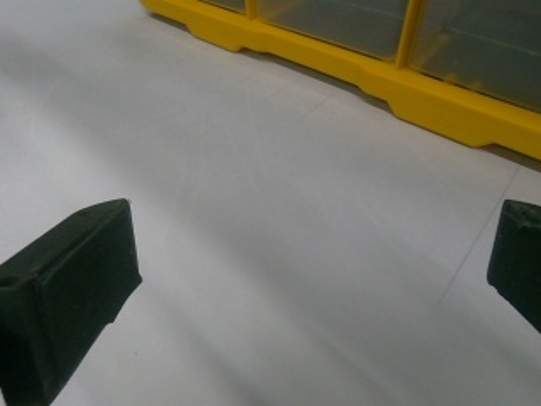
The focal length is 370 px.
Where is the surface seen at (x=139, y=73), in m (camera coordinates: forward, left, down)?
(0.273, 0.096, -0.096)

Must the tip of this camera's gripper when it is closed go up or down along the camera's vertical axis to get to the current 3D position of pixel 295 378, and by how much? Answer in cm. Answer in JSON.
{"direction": "down", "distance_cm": 5.4}

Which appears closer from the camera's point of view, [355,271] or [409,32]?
[355,271]

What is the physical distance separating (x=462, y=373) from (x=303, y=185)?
10.7 centimetres

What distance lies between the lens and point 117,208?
82mm

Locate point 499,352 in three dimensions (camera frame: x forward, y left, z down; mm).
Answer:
(129, -83, 54)

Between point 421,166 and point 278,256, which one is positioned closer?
point 278,256

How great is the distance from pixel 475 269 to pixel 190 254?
0.12 meters

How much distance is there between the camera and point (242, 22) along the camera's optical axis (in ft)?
0.89

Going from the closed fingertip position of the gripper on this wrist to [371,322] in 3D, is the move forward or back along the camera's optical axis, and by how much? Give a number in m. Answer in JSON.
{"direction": "forward", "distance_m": 0.028}

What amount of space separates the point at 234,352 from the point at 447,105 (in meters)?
0.17

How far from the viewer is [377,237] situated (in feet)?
0.54

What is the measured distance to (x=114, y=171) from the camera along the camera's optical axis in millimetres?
202

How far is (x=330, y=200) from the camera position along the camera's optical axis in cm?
18.2

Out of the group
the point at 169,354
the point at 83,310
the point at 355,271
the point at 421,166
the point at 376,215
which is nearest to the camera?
the point at 83,310

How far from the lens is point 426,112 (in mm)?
208

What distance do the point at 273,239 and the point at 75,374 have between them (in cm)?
9.1

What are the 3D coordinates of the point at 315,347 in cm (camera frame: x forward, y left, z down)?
(13.4, -1.7, 5.3)

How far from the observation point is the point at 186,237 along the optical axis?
0.17 metres

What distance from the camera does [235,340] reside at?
13.7 centimetres

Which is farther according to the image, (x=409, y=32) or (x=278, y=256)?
(x=409, y=32)

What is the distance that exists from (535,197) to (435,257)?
69 millimetres

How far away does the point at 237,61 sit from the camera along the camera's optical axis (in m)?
0.28

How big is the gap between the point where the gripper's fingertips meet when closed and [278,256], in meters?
0.05

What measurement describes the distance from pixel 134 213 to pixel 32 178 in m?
0.07

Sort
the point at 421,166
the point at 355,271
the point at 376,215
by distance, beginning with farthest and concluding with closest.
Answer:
the point at 421,166 → the point at 376,215 → the point at 355,271

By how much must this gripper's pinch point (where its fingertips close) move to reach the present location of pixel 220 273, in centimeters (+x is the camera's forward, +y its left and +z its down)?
(4.5, 3.3, 2.3)
